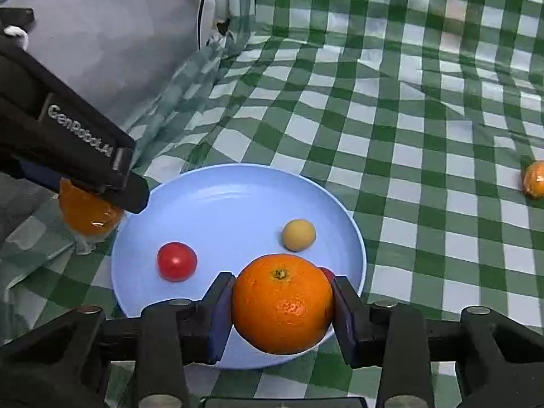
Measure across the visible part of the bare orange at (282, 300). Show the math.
Real size ~ 3.2 cm
Opposite edges: (282, 254), (282, 354)
Size in pixels = 354 - 254 = 100 px
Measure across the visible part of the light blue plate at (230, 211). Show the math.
Real size ~ 19.8 cm
Opposite edges: (113, 248), (353, 220)
Size in pixels = sqrt((353 - 113)**2 + (248 - 220)**2) = 242 px
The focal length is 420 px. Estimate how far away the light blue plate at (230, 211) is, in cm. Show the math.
Distance = focal length * real size / size in pixels = 420 * 19.8 / 242 = 34.4 cm
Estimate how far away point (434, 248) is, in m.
0.354
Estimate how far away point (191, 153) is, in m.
0.406
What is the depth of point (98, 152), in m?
0.135
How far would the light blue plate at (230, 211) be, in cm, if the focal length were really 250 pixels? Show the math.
Distance = focal length * real size / size in pixels = 250 * 19.8 / 242 = 20.5 cm
